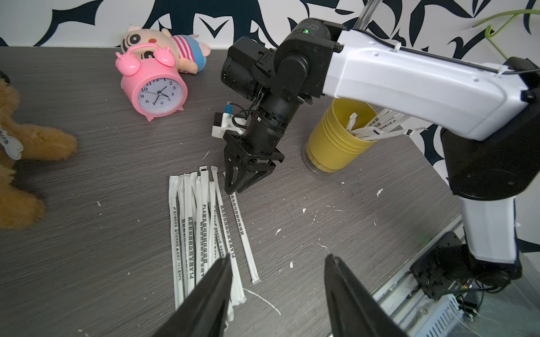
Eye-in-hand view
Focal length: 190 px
Operator: A point further along the ray from the yellow cup past the pink alarm clock lies on which side of the pink alarm clock, left or right?
Robot: Left.
Operator: Suppose a caption reads 'the pink alarm clock appears on the right side of the yellow cup'. Is the caption correct?
Robot: No.
Operator: Taking image rows numbered from the top, is the row of the pink alarm clock minus the row of the yellow cup positive or negative?
Robot: Negative.
Operator: If you slide a card upward over the picture from the bottom, which of the pink alarm clock or the yellow cup disappears later?
Robot: The pink alarm clock.
